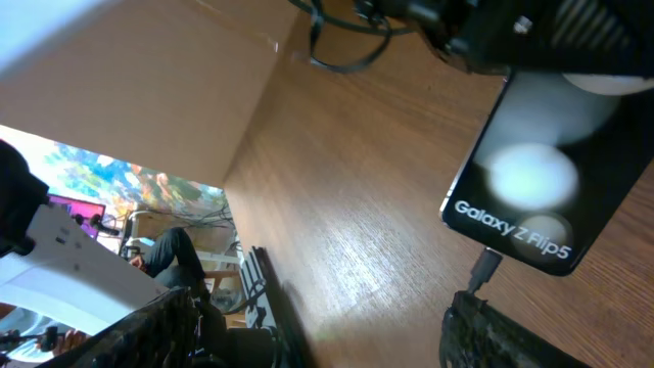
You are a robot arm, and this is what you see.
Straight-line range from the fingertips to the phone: 0.142 meters.
